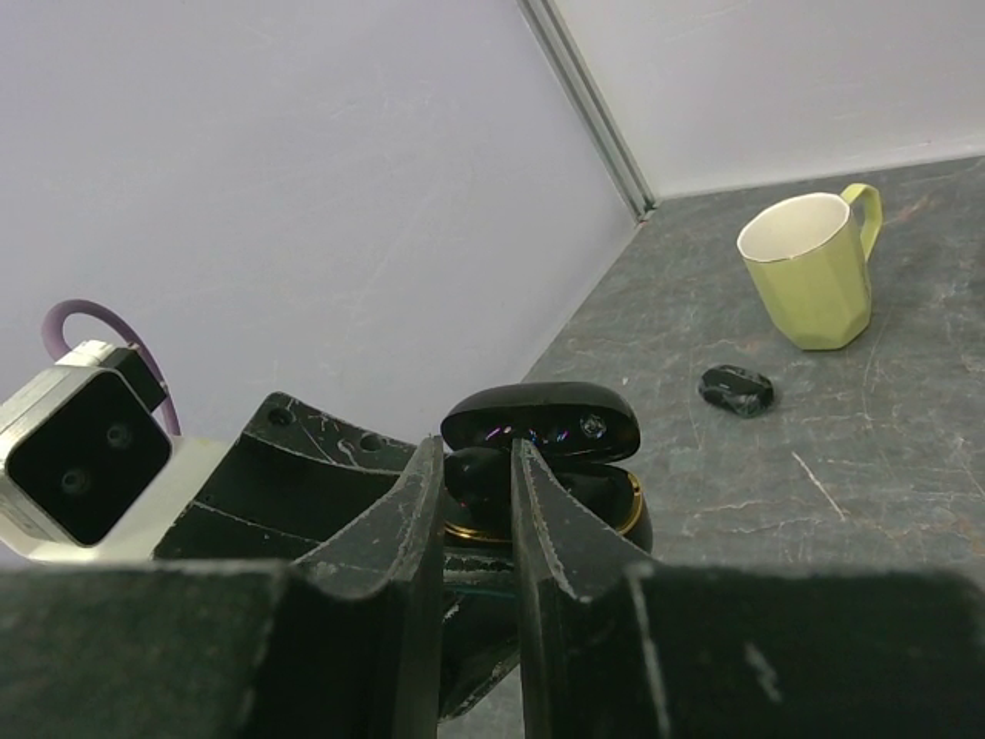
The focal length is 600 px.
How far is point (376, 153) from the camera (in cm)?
67.5
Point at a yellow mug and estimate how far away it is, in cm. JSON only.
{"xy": [805, 250], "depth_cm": 43.3}
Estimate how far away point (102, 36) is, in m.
0.514
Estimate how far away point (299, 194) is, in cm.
63.0
